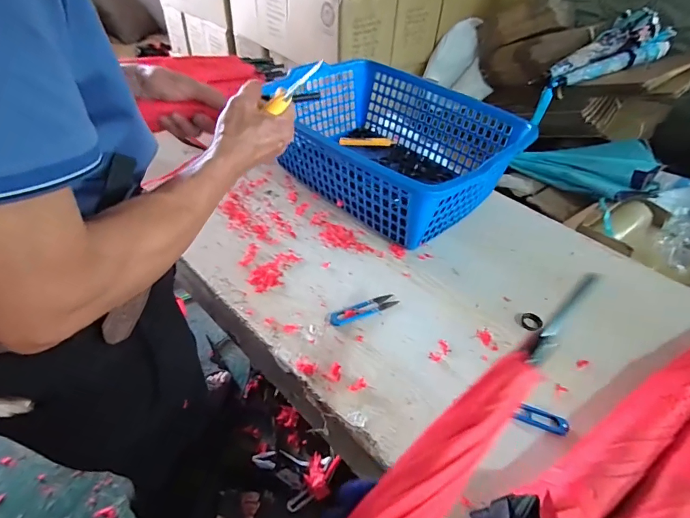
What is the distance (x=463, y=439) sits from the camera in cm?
30.5

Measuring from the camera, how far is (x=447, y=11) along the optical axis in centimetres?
150.7

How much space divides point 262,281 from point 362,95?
557 mm

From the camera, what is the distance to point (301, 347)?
0.562 meters

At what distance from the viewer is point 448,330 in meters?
0.598

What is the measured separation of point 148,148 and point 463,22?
5.230ft

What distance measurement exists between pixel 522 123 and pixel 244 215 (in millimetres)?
552

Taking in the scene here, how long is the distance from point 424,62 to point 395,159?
887 millimetres

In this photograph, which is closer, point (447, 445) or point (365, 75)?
point (447, 445)

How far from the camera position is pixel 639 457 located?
432 millimetres

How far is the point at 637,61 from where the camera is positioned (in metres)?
1.408

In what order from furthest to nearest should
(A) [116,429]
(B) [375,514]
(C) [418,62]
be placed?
(C) [418,62] > (A) [116,429] > (B) [375,514]

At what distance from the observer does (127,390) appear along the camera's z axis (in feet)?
1.496

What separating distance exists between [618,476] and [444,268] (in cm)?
36.8

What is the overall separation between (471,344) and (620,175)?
1.010m

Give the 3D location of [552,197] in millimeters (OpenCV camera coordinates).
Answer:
(681, -200, 1306)

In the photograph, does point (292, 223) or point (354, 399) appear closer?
point (354, 399)

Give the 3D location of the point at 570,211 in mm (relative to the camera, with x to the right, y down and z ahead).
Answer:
(702, -148, 1242)

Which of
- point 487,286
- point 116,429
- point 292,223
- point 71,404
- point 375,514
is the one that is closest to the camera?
point 375,514

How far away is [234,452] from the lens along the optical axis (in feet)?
3.586

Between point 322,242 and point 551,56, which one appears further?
point 551,56

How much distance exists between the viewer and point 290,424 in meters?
1.171

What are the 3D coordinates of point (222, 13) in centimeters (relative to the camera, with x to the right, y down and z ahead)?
(-53.0, -106.4, 172.4)
